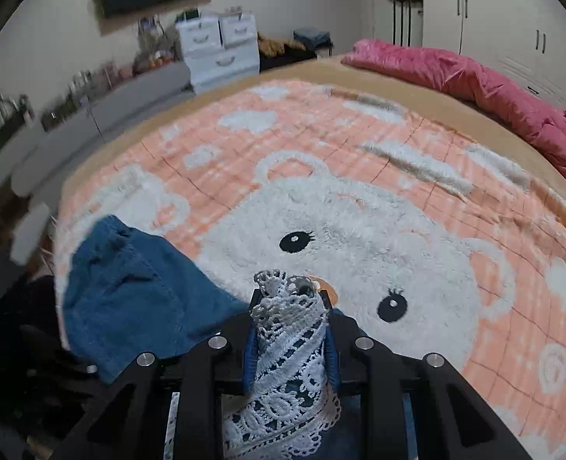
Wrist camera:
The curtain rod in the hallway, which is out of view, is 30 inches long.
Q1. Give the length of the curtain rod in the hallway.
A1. The curtain rod in the hallway is 30 inches long.

Q2. camera to the surface at 293,391 distance pls
A2. 7.4 cm.

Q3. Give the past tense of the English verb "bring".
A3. The past tense of "bring" is "brought".

Q4. Seen from the camera, which is farther off, the blanket @ 370,215 or the denim @ 136,293?
A4. Probably the blanket.

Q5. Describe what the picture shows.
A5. A black gripper holds white lacy fabric over a bed with an orange checked cover, with blue denim and a pink quilted bundle also on the bed.

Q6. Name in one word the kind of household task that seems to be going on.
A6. Laundry

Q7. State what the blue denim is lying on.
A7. The blue denim is lying on the bed.

Q8. The surface at 465,280 — depth?
A8. 18.5 cm.

Q9. How far is the surface at 266,47 from where the picture was taken?
A9. Maybe 131.6 cm.

